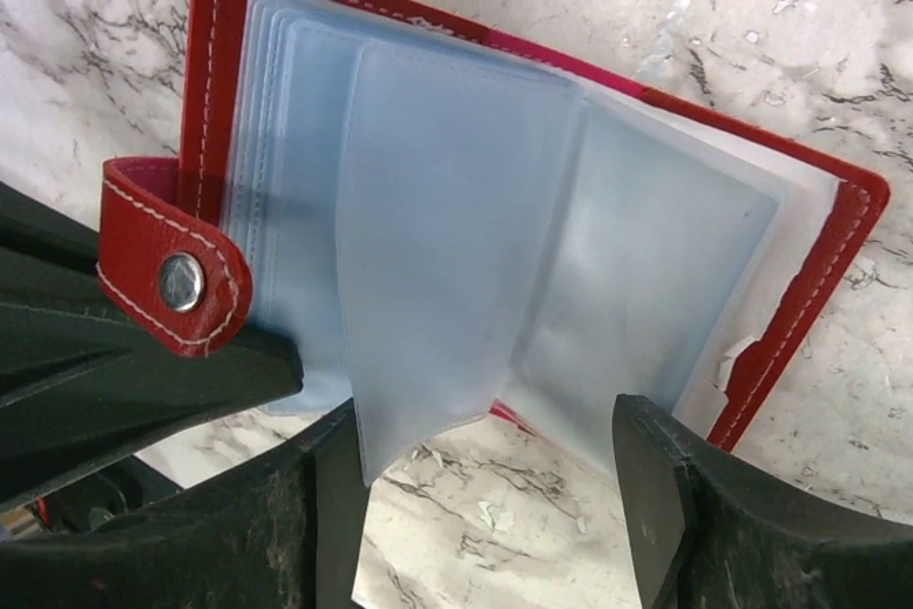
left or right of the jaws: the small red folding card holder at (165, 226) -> From what I can see, left.
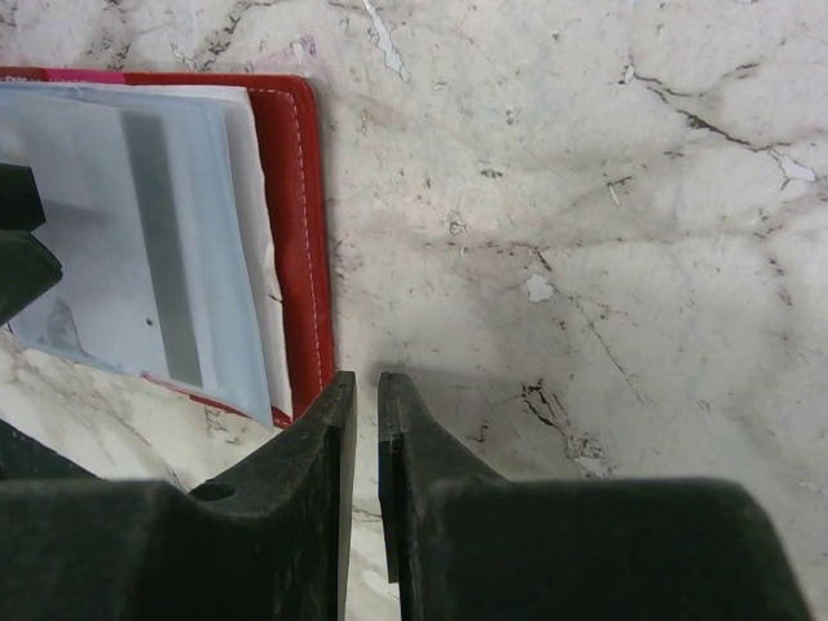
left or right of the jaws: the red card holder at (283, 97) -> From what I can see, left.
